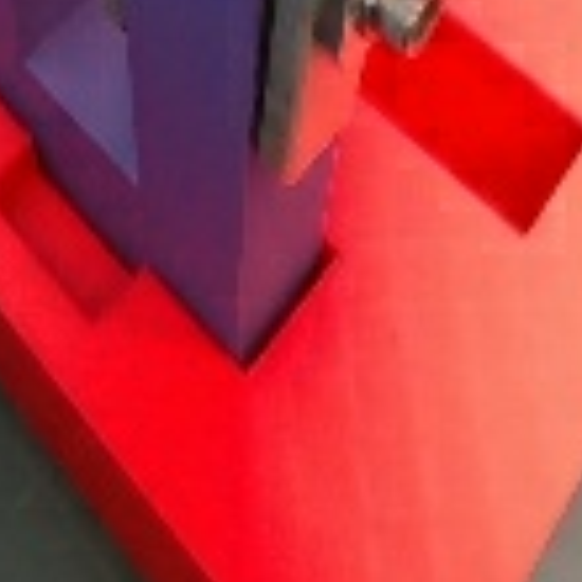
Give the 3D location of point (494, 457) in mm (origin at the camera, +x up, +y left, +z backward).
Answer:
(-26, -42, -184)

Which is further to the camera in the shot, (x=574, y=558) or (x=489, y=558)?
(x=574, y=558)

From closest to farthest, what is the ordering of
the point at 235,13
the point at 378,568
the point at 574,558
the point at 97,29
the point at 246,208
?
the point at 235,13, the point at 246,208, the point at 378,568, the point at 97,29, the point at 574,558

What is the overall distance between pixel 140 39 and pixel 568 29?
5.53 inches

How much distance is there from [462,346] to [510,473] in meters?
0.023

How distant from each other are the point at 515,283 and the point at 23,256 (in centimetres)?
11.5

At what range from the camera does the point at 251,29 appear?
120mm

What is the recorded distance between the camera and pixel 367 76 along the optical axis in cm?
26.7

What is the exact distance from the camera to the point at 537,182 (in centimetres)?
24.6

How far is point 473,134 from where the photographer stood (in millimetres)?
252

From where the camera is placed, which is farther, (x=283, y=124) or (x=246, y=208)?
(x=246, y=208)

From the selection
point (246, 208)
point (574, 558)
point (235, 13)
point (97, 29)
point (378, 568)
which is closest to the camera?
point (235, 13)

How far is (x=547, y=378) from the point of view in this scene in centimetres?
19.3

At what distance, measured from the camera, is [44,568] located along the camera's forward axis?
21.5 cm

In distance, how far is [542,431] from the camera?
188mm

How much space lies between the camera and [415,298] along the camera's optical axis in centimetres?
19.7

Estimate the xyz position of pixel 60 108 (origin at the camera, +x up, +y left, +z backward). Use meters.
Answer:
(0.032, 0.054, -0.187)

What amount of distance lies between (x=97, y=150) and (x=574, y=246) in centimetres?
11.4

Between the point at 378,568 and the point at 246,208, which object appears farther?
the point at 378,568

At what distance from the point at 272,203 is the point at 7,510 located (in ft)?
0.364

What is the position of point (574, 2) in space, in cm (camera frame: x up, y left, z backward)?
(6.1, -7.8, -24.1)

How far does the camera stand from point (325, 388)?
18.6cm

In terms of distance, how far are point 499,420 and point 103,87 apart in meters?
0.105
